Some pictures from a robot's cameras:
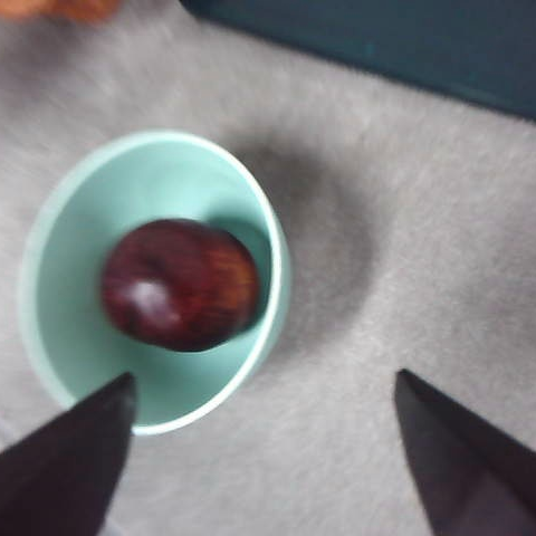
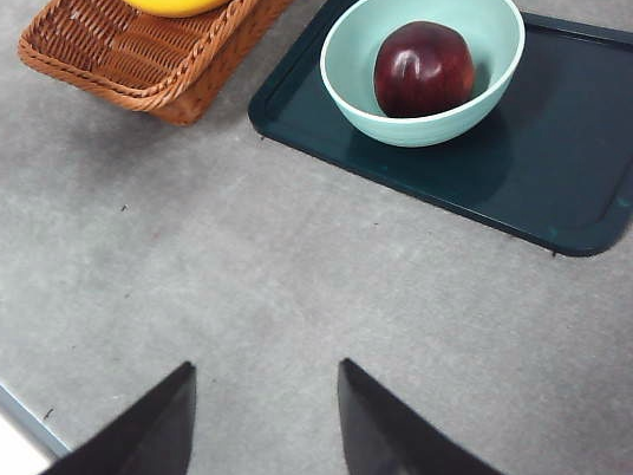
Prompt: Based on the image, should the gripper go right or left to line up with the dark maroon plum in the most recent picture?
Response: Right.

